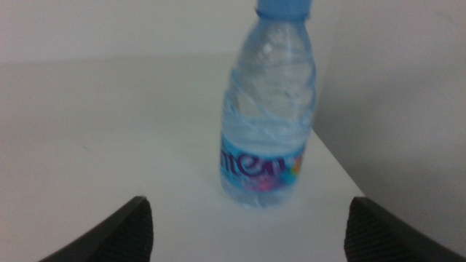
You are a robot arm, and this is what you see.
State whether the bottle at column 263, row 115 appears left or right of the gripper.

right

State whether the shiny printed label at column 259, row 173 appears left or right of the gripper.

right

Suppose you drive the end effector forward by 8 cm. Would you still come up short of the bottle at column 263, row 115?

yes

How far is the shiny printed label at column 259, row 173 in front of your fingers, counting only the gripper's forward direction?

115 mm

